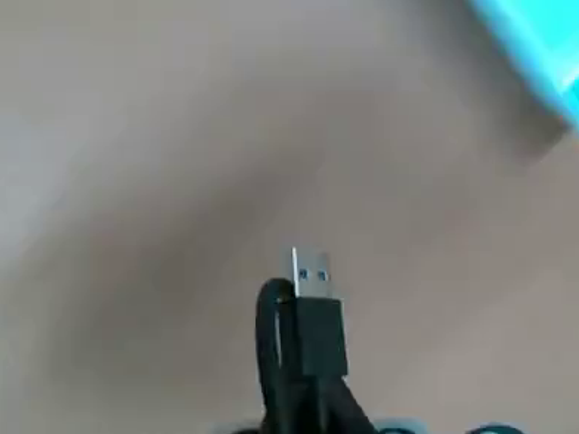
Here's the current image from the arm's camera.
Operator: How much farther than the surface at <197, 34> is the surface at <160, 347> from the camera?
(A) 0.218 metres
(B) 0.103 metres
Robot: B
Operator: Say the depth of the surface at <132, 200>.
(A) 0.679 metres
(B) 0.970 metres
(C) 0.476 metres
Robot: C
Operator: For my depth test, please say which of the surface at <237, 43> and the surface at <61, 341> is the farther object.
(A) the surface at <237, 43>
(B) the surface at <61, 341>
Robot: B
Operator: How far off is the surface at <448, 355> from whoever took this picture?
(A) 0.134 metres
(B) 0.525 metres
(C) 0.265 metres
Robot: B
Operator: Check: the surface at <217, 287> nearer than 1.2 metres to camera?
(A) Yes
(B) No
Robot: A
